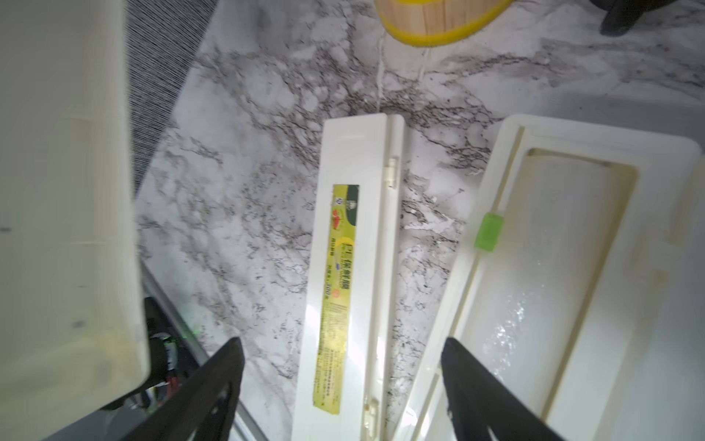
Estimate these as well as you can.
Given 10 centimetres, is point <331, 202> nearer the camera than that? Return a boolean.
False
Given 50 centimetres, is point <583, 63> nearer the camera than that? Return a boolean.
True
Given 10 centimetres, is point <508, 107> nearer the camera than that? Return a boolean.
False
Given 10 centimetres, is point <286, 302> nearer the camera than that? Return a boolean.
False
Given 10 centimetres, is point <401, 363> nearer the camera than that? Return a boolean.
False
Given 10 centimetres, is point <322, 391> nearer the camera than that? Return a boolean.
False
